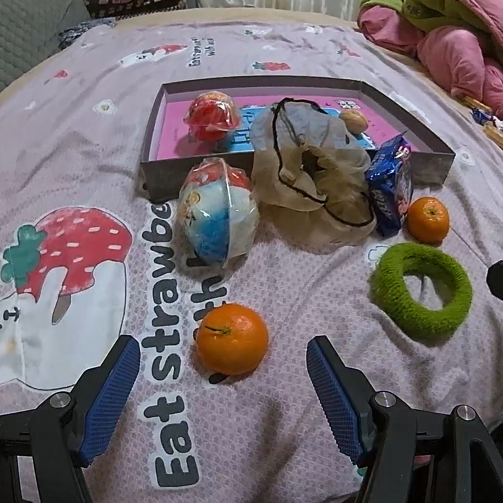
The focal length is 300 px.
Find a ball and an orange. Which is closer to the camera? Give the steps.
Ball: pixel (219, 216), depth ≈ 16.8 cm
Orange: pixel (232, 340), depth ≈ 14.3 cm
Comparison: 14.3 < 16.8
Answer: orange
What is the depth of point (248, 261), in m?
0.195
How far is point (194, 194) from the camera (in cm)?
17.3
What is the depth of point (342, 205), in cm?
19.7
